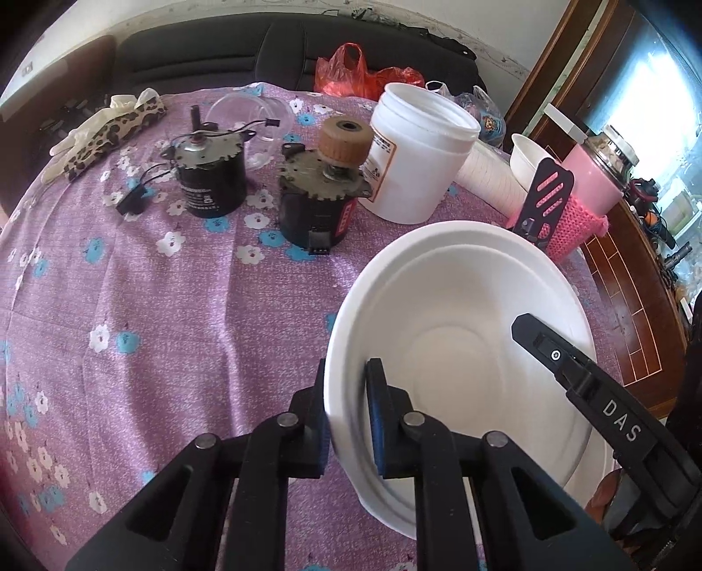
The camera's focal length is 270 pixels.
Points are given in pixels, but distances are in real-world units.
How far from pixel (442, 374) is pixel (144, 306)?
20.3 centimeters
Assess if pixel (144, 306) is at a larger distance from the camera than pixel (222, 232). Reply YES or NO.
NO
Find the depth of pixel (299, 514).
11.6 centimeters
What distance is pixel (453, 312) from the camera at?
15.4 centimeters
If I'm looking through this camera, how far away is pixel (234, 395)?
13.9 centimeters
Can you tell how far pixel (155, 304) is from the camera?
15.2 centimeters
What's the camera's distance to pixel (442, 374)?
15.0 centimeters
